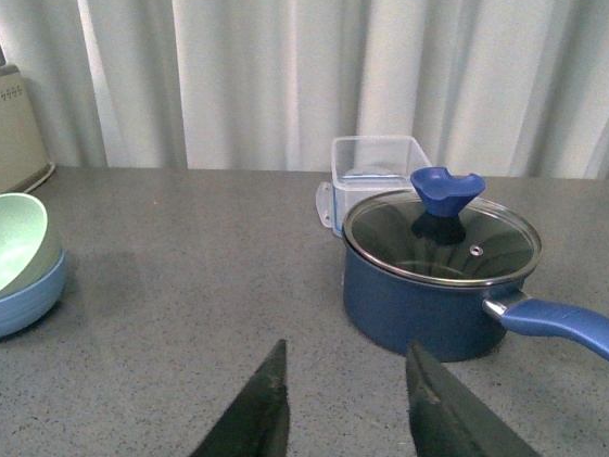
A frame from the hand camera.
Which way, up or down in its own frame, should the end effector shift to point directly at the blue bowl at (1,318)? Go down.
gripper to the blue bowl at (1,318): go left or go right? Left, that's it.
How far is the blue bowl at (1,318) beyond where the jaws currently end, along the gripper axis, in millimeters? It's 213 mm.
